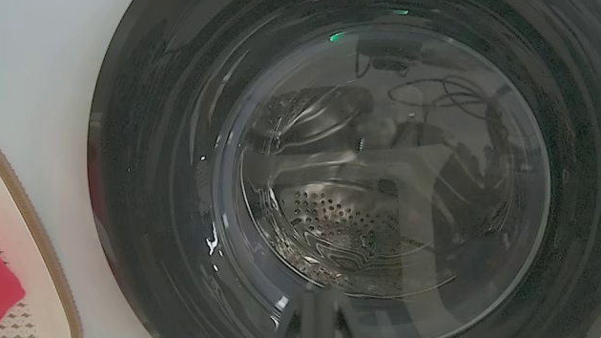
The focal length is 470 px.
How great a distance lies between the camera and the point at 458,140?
377 mm

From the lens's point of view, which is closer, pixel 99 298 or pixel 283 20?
pixel 283 20

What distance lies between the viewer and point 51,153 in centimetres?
39.1

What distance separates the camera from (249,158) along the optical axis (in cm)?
39.3

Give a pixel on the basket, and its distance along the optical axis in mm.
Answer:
[36,335], 399 mm

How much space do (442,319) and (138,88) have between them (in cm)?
31.1

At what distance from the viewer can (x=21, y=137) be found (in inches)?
15.27

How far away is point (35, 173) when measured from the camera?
0.399 meters

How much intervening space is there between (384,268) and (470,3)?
22.7 cm

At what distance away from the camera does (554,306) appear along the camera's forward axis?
36.6cm

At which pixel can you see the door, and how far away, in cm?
[150, 174], 36.7 cm

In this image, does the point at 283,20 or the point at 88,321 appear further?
the point at 88,321

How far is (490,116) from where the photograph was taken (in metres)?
0.366

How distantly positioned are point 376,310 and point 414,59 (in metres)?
0.220

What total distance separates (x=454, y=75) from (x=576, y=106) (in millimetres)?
92

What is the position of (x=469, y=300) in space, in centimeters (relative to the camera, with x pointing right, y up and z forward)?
(14.9, -11.5, 39.2)

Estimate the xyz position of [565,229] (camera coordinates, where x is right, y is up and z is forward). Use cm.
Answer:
(21.5, -4.9, 36.3)

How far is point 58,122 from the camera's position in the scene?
1.254 feet
